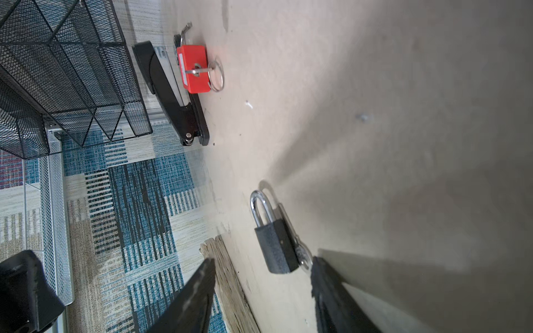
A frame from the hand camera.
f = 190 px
To aim the arm at the dark grey padlock, jog it 7 mm to the right and 1 mm up.
The fingertips would draw even with the dark grey padlock after a forward move of 23 mm.
